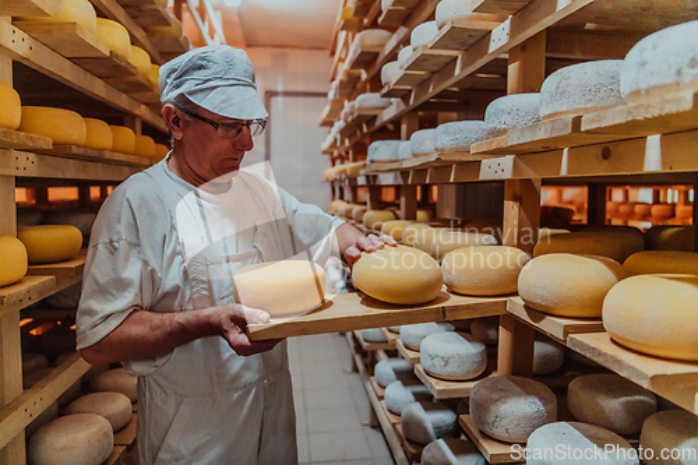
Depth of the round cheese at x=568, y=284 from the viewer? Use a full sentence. From the viewpoint of this photo, the round cheese at x=568, y=284 is 4 feet away.
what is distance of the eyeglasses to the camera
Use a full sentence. The distance between the lens and the eyeglasses is 4 feet.
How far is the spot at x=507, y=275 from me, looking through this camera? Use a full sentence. By my estimate, the spot at x=507, y=275 is 4 feet from the camera.
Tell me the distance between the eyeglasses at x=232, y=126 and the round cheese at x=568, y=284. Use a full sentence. The distance from the eyeglasses at x=232, y=126 to the round cheese at x=568, y=284 is 3 feet.
